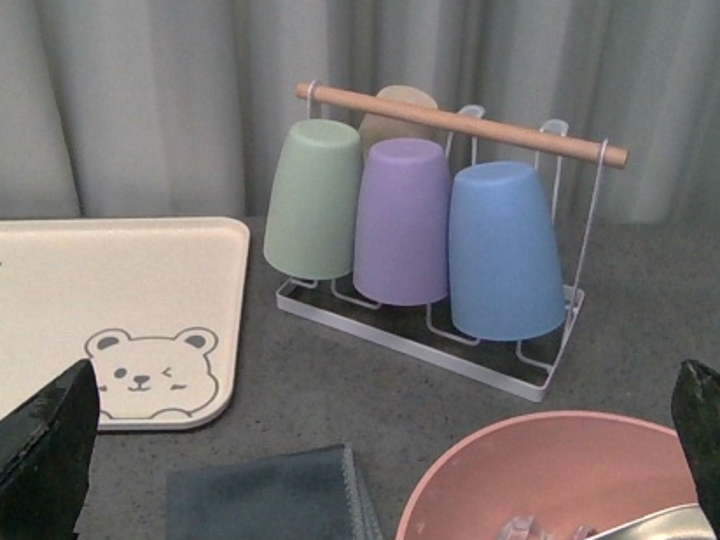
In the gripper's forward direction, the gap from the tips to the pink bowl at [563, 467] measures 7.0 in.
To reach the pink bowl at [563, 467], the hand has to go right.
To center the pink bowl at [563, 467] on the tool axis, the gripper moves 4.9 in to the right and 9.0 in down.
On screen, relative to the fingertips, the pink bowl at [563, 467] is lower.
